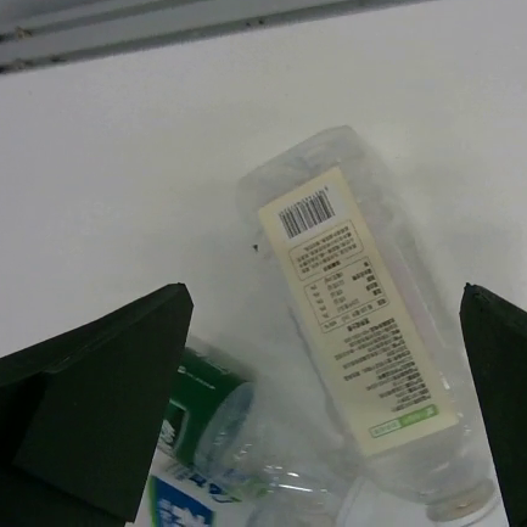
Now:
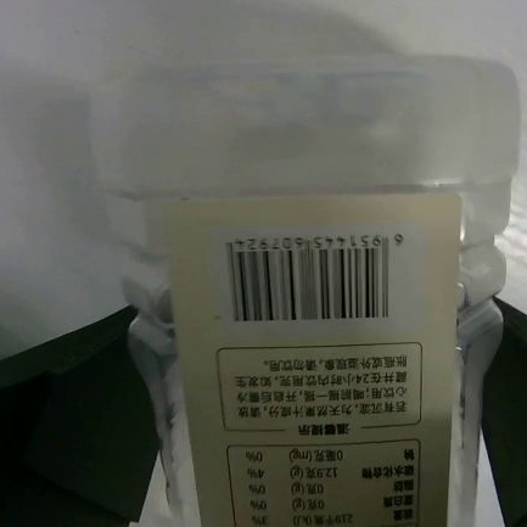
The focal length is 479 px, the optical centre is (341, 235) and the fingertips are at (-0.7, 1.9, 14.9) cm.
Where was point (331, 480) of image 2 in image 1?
[343, 285]
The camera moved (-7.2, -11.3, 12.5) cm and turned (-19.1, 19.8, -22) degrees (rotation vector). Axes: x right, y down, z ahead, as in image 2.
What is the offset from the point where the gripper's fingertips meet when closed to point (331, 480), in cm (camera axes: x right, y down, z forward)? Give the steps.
In image 1: (343, 285)
Lens distortion: small
Without the rotation = (343, 285) rotated by (19.1, -19.8, 22) degrees = (183, 86)
Parallax in y = 86 - 480 = -394 px
Pixels from centre = 86 - 235 = -149 px
Depth = (focal length * move down - pixels from centre * move ahead) / parallax = (479 * (-11.3) - (-149) * 12.5) / (-394) = (-5412.7 - (-1862.5)) / (-394) = -3550.2 / (-394) = 9.0 cm
Right of the camera = (x - centre x) * depth / focal length = (331 - 341) * 9.0 / 479 = -0.2 cm
Down from the camera = (y - centre y) * depth / focal length = (480 - 235) * 9.0 / 479 = 4.6 cm
From the fingertips = (right, down, depth) - fingertips = (-0.2, 4.6, 9.0) - (-0.7, 1.9, 14.9) = (0.5, 2.7, -5.9) cm
Between the fingers? no
